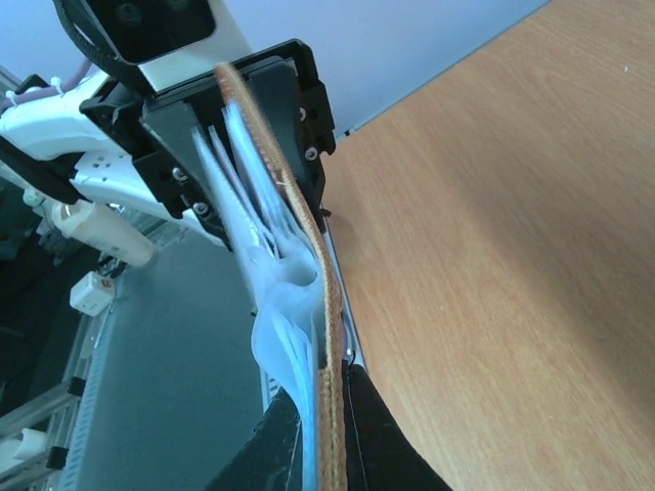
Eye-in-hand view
Give the depth of the spot at pixel (574,83) relative to the camera. (in centimeters) Answer in a sentence. Answer: The depth is 46.9 cm.
Tell me the distance from the camera to the spot at pixel (623,443). (in centimeters) Tell me briefly. Answer: Approximately 27.6 cm.
How much further away from here is the spot at pixel (20,239) than the spot at pixel (136,436) (centimeters)? Tell me briefly. Answer: About 379.3 cm further away.
Depth of the spot at pixel (518,241) from the viewer (centimeters)? Tell me briefly. Answer: 40.1 cm from the camera.
